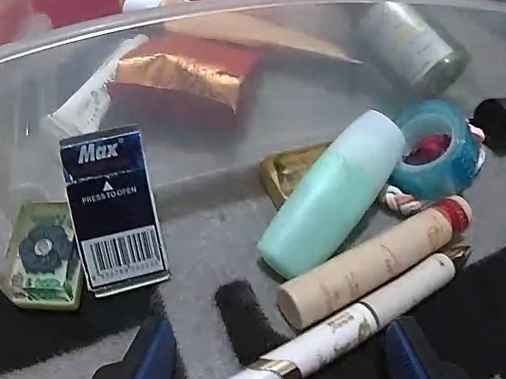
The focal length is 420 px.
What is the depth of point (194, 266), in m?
0.140
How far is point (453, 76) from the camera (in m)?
0.177
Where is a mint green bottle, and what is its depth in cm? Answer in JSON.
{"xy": [341, 186], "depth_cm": 14.2}
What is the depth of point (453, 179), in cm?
15.3
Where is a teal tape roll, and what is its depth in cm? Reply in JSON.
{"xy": [451, 171], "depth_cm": 15.1}
